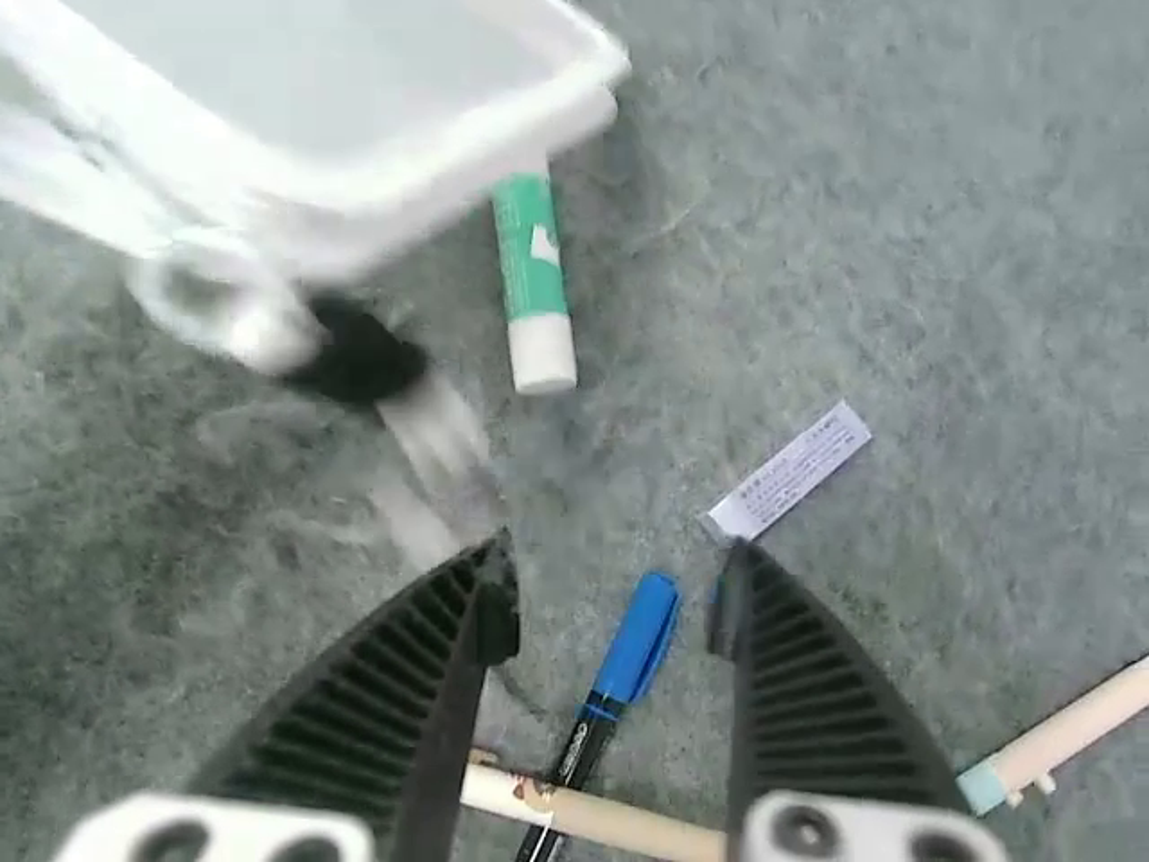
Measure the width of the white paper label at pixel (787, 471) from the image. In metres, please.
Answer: I'd say 0.016 metres.
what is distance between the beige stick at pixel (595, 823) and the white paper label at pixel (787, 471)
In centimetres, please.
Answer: ~12.2 centimetres
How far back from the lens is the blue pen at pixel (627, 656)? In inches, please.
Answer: Depth: 9.5 inches.
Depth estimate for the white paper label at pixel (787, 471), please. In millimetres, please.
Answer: It's about 266 millimetres away.
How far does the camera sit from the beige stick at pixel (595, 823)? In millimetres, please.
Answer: I'd estimate 220 millimetres.
